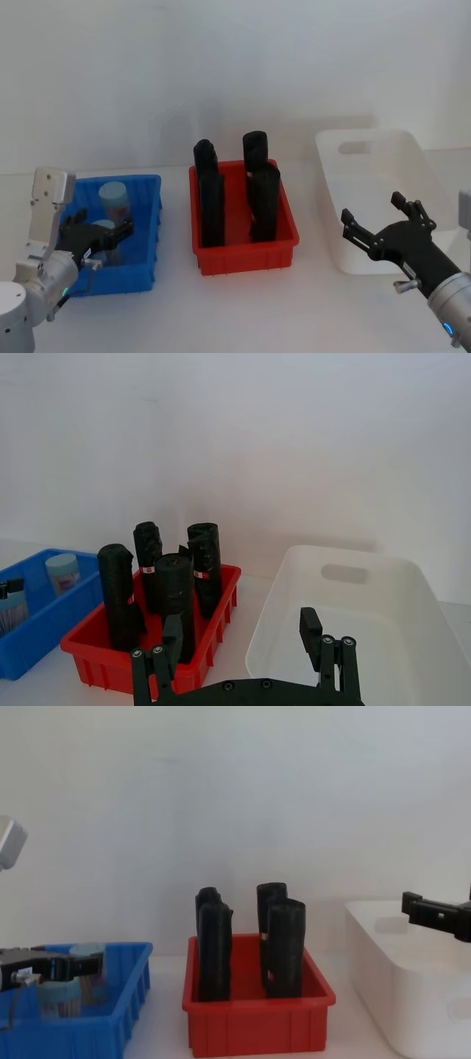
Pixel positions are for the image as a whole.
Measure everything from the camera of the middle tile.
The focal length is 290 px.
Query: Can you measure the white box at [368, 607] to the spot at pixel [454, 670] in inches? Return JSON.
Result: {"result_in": 7.8}
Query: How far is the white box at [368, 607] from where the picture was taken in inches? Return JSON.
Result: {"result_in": 19.1}
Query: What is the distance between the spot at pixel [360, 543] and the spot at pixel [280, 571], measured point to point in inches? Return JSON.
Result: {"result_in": 8.1}
